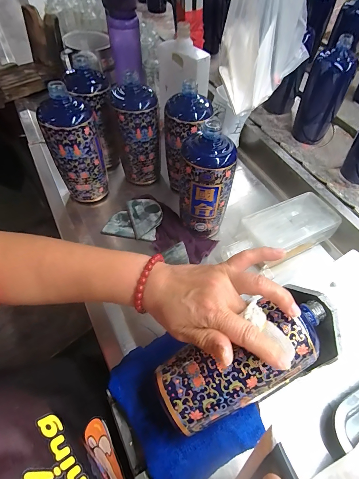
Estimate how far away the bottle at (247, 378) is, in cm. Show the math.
Edges: (164, 408), (324, 308)
True span ≈ 19.6 cm
Span in the image = √((324 - 164)² + (408 - 308)²) = 189 px
Focal length ≈ 270 px
Distance = focal length × true span / span in the image = 270 × 19.6 / 189 = 28.0 cm
